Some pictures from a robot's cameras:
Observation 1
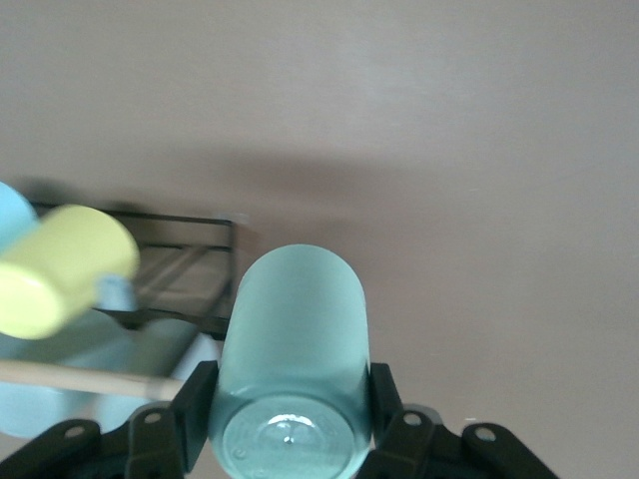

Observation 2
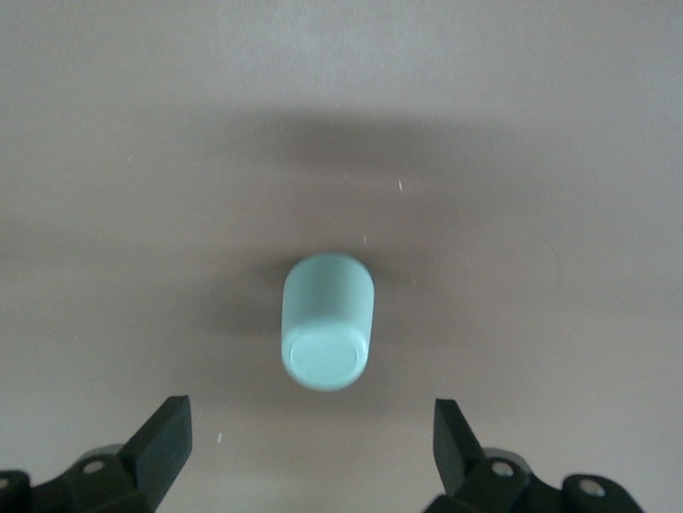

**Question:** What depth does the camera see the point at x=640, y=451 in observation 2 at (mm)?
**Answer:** approximately 410 mm

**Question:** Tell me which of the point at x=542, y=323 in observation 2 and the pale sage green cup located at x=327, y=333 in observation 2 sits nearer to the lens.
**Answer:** the pale sage green cup located at x=327, y=333 in observation 2

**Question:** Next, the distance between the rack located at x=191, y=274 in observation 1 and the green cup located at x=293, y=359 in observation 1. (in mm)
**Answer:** approximately 299 mm

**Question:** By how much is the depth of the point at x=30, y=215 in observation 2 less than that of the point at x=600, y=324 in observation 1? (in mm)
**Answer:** 94 mm

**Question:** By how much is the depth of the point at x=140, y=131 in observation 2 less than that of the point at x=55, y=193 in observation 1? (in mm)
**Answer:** 92 mm

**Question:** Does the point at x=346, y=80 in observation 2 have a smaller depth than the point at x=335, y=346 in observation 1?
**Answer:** no

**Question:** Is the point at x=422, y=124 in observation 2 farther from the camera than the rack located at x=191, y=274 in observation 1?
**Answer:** no

